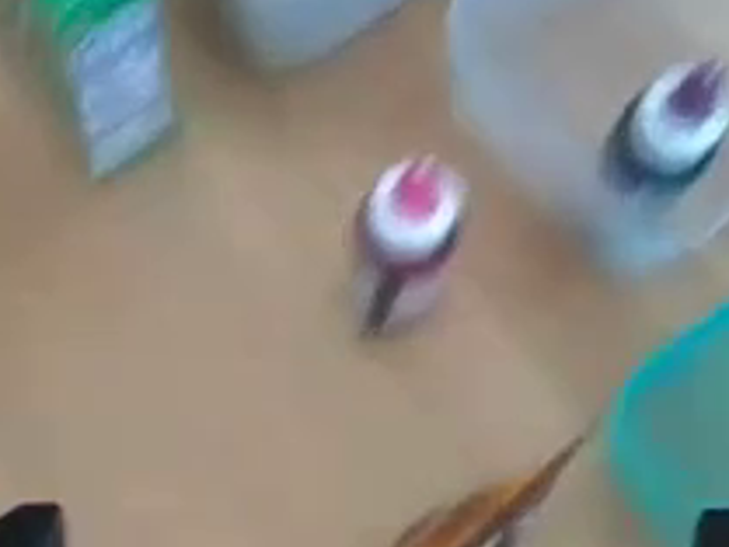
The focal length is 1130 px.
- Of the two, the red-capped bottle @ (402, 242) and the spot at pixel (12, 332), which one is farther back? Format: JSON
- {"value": "spot at pixel (12, 332)"}
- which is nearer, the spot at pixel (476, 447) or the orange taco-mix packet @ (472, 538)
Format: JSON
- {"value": "orange taco-mix packet @ (472, 538)"}
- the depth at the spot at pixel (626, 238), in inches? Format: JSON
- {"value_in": 16.9}
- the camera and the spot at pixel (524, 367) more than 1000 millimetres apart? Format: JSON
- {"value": false}
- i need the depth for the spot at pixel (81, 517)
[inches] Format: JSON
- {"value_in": 16.3}
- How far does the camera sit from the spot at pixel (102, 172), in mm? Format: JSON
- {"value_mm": 452}
